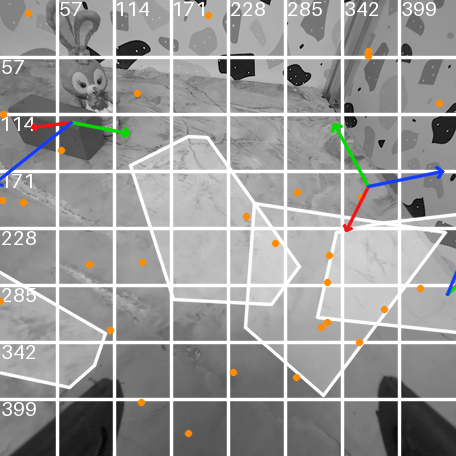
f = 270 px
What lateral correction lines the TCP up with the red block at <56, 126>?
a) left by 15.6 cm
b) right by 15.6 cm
a) left by 15.6 cm
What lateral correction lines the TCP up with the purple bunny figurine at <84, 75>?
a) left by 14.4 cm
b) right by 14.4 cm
a) left by 14.4 cm
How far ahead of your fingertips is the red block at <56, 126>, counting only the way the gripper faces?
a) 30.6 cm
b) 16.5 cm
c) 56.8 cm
b) 16.5 cm
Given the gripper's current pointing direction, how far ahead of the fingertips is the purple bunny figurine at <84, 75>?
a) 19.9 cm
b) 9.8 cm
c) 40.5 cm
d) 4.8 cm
a) 19.9 cm
